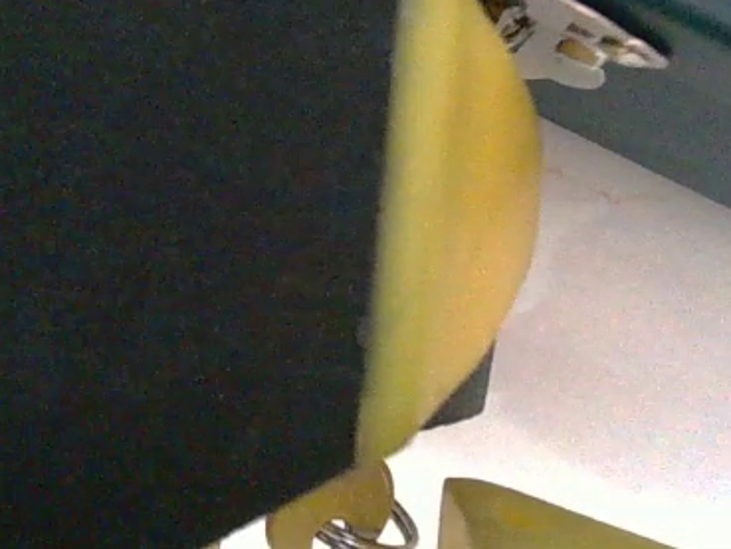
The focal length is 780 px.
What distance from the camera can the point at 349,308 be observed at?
0.167 feet

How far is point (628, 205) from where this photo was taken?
0.146 meters

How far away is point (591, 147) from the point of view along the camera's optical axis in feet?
0.471

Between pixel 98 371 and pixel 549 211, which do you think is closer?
pixel 98 371

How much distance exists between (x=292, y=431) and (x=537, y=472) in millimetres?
113

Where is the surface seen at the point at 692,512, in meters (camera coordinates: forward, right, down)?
(0.155, 0.063, 0.046)

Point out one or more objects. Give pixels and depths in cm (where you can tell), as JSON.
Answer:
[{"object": "small silvery fitting", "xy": [563, 44]}, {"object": "white table", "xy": [722, 375], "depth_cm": 15.2}, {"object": "key", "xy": [329, 530]}]

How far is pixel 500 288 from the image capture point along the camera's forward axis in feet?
0.218

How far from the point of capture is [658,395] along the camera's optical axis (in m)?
0.152

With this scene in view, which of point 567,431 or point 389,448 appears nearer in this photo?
point 389,448

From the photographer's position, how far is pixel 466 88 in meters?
0.053

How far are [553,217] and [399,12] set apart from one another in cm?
10.3

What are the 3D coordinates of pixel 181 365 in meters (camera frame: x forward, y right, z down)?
(0.043, -0.010, 0.005)

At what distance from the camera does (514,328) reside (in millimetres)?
148

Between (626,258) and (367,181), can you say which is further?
(626,258)

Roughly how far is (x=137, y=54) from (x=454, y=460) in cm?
12.5

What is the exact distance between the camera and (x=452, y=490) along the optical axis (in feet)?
0.289
